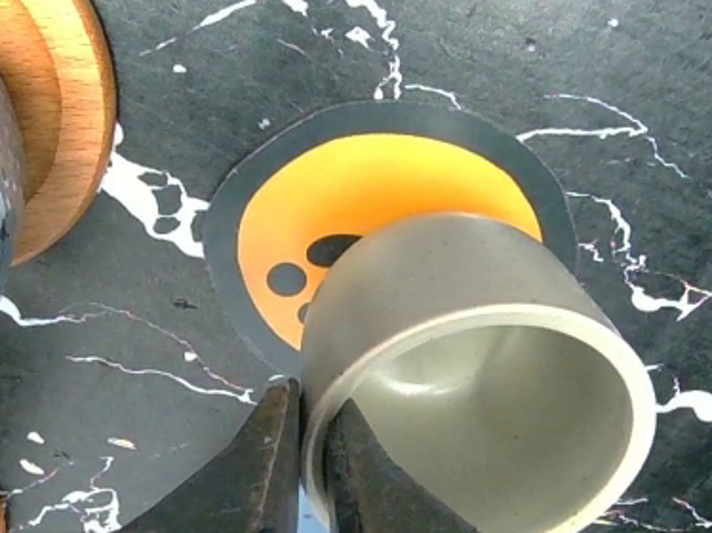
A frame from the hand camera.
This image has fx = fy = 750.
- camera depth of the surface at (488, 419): 18 cm
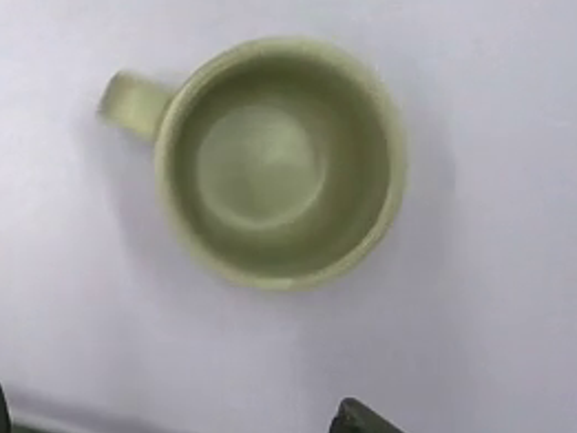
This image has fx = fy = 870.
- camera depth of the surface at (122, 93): 24 cm
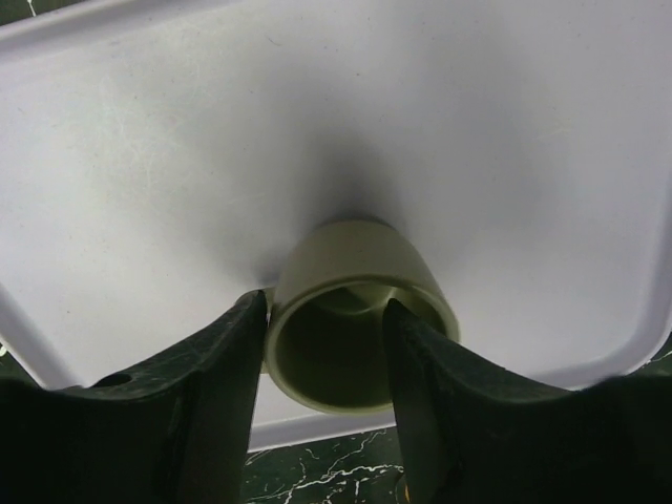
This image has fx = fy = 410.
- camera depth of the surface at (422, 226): 18 cm
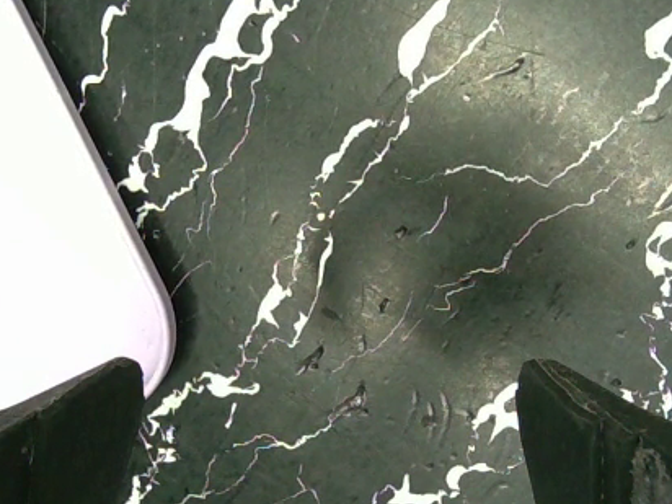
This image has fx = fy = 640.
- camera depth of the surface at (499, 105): 20 cm
